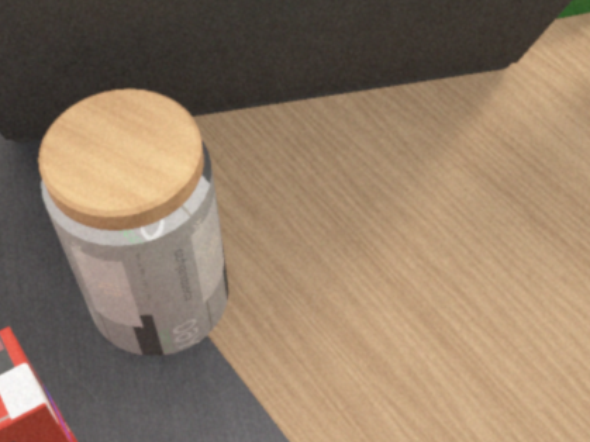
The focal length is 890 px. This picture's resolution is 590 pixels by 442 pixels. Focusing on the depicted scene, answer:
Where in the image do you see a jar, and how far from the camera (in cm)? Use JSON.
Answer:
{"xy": [137, 218], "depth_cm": 38.8}

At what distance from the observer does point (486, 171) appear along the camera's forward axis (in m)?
0.57

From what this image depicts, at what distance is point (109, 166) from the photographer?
15.60 inches

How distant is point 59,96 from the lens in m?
0.51

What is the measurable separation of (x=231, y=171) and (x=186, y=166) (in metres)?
0.17

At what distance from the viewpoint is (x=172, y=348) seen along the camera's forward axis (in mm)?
485

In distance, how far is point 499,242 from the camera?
536 mm

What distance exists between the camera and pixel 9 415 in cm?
30.8

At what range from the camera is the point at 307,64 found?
1.757 ft

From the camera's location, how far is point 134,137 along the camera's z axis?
406 millimetres

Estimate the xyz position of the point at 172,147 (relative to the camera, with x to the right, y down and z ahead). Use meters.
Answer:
(-0.055, -0.033, 0.402)

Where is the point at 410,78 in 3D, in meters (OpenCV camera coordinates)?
(0.076, -0.095, 0.599)
